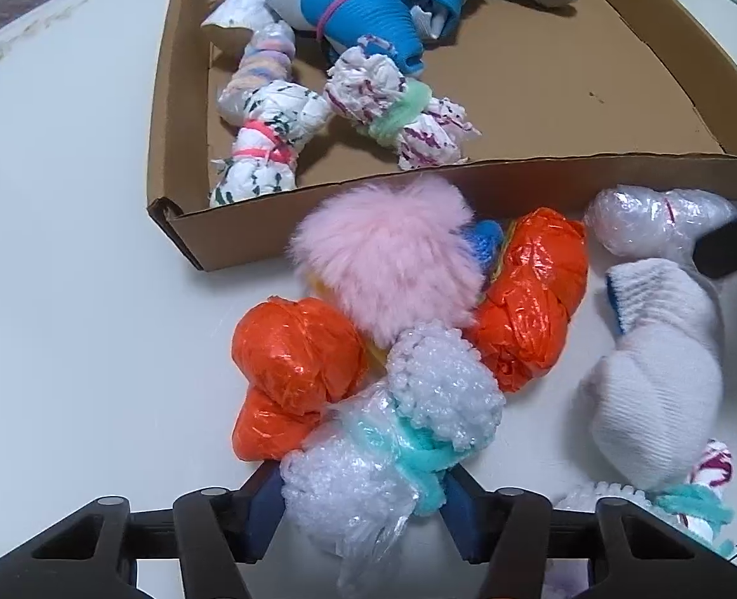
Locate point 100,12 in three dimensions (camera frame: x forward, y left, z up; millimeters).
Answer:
(274, 207, 239)

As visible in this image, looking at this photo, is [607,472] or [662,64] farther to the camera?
[662,64]

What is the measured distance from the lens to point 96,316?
0.18 meters

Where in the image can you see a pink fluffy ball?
(392, 262)

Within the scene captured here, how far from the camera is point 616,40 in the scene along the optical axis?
24.0cm

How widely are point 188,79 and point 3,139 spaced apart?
156 millimetres

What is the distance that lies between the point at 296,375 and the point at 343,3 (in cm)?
17.2

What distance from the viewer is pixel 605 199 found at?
17.6 cm

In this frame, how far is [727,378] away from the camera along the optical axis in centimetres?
15.7

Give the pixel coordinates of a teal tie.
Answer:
[424,455]

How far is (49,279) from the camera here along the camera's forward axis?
0.19 metres

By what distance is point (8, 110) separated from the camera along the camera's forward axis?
0.24 metres

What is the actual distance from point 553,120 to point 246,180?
5.96 inches

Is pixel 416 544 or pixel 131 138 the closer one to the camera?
pixel 416 544

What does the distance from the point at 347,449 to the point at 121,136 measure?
0.670 feet

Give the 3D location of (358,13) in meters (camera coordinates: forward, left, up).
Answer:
(0.185, 0.004, 0.132)

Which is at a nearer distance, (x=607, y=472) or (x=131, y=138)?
(x=607, y=472)

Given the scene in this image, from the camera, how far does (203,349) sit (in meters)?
0.17

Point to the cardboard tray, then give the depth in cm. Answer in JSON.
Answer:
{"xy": [176, 229], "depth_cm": 15.2}

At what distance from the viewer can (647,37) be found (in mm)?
240
